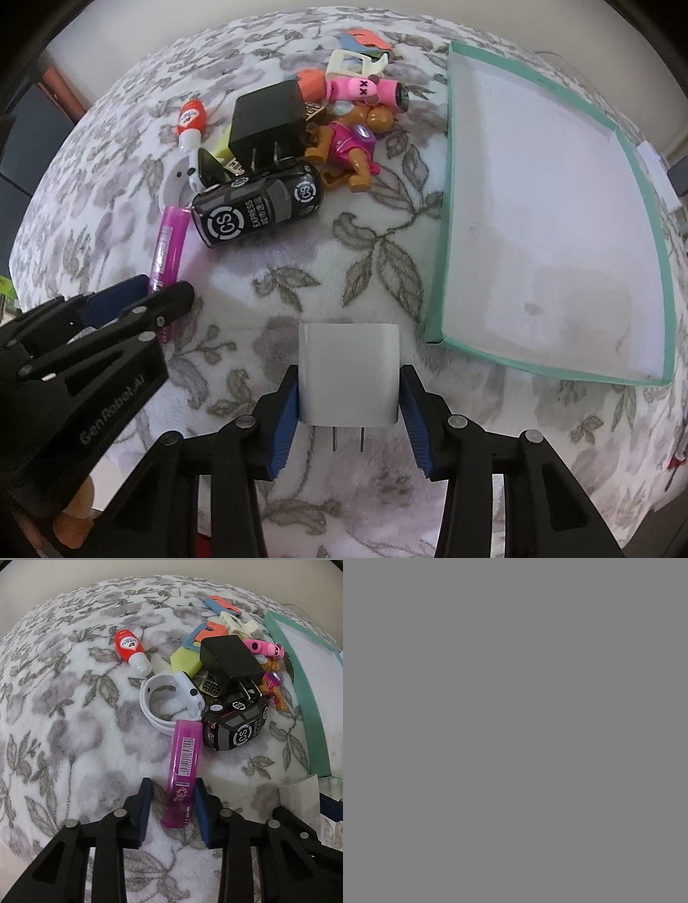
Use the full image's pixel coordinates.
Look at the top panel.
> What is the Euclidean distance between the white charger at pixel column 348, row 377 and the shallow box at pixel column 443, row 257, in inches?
2.6 in
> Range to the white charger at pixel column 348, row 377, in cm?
9.9 cm
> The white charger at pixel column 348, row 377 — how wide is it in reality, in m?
0.040 m
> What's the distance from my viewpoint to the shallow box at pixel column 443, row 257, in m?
0.111 m
